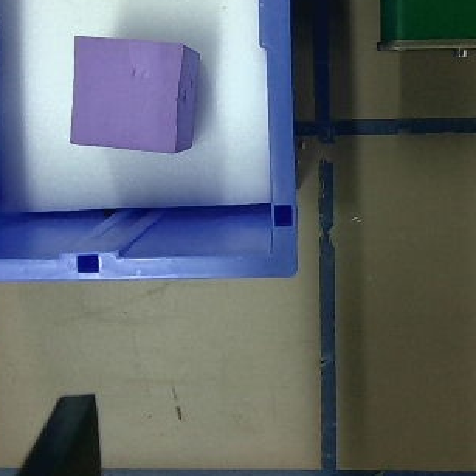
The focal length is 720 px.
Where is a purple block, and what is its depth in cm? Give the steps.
Position in the image: (134, 84)
Edges: (73, 89), (194, 100)
Apparent size = √((194 − 73)² + (100 − 89)²) = 121 px
Physical size ≈ 6.7 cm
Distance from the camera = focal length × physical size / apparent size = 720 × 6.7 / 121 = 39.9 cm
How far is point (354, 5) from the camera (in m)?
0.46
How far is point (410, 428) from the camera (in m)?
0.48
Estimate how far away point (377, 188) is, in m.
0.47
